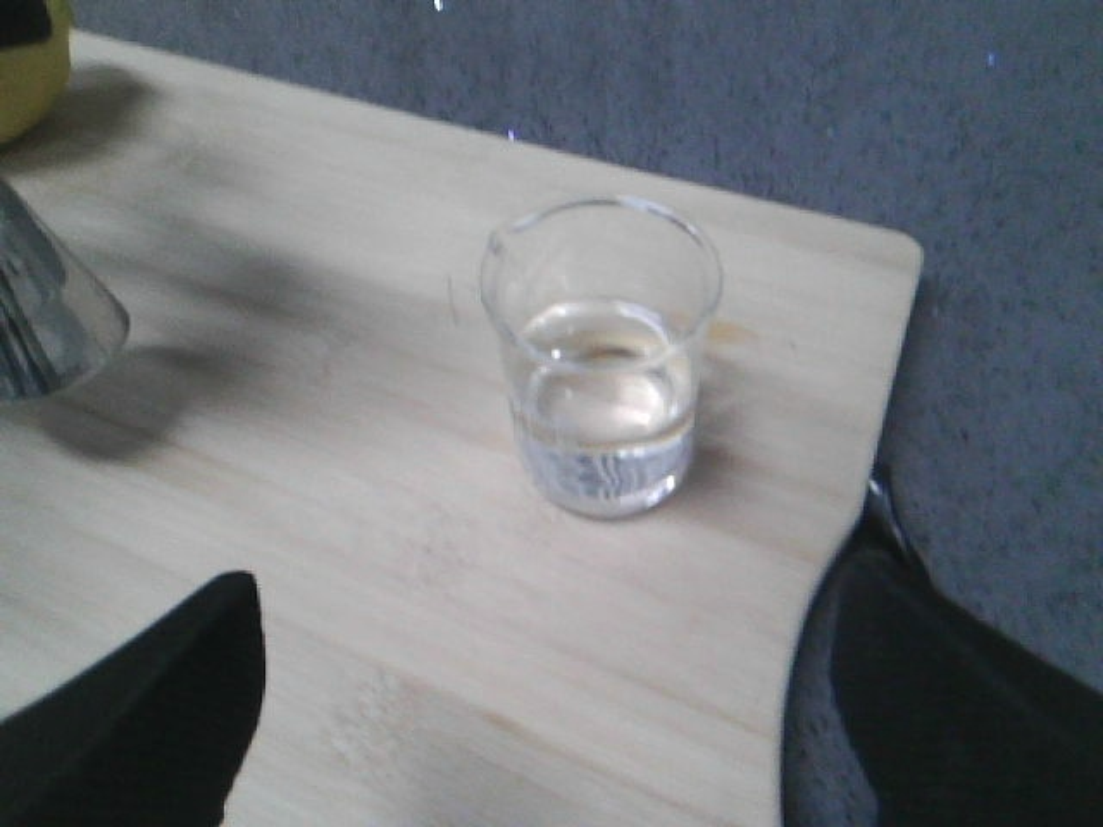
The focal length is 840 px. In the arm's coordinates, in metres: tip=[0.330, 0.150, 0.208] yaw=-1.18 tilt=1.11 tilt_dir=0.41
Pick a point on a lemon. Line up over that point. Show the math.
Lemon: at (31, 68)
Going straight down, the gripper lands at: (581, 788)
Gap right in the image ≈ -0.170 m
Gap up in the image ≈ 0.219 m
Image right, in the arm's axes = (cos(yaw), sin(yaw)) = (cos(-1.18), sin(-1.18)) = (0.381, -0.925)
Image up, in the arm's axes = (-sin(yaw), cos(yaw)) = (0.925, 0.381)
Move = gap right × image right + gap up × image up = -0.170 × (0.381, -0.925) + 0.219 × (0.925, 0.381) = (0.138, 0.241) m
New position = tip + move = (0.330, 0.150) + (0.138, 0.241) = (0.468, 0.391) m
Distance to move = √(0.138² + 0.241²) = 0.278 m
Lined up before moving (within 0.02 m)? 0.278 ≥ 0.02, so no
